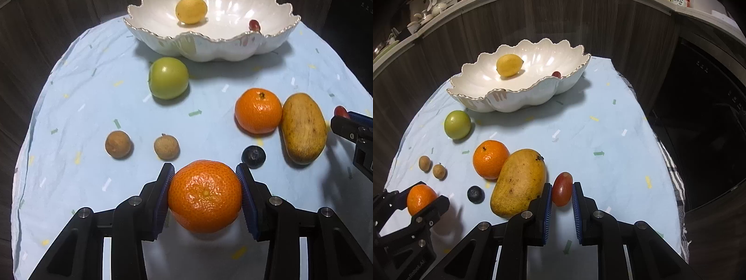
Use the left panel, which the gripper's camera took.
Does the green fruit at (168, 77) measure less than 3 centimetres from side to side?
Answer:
nope
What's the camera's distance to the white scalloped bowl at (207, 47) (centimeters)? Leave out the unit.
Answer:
18
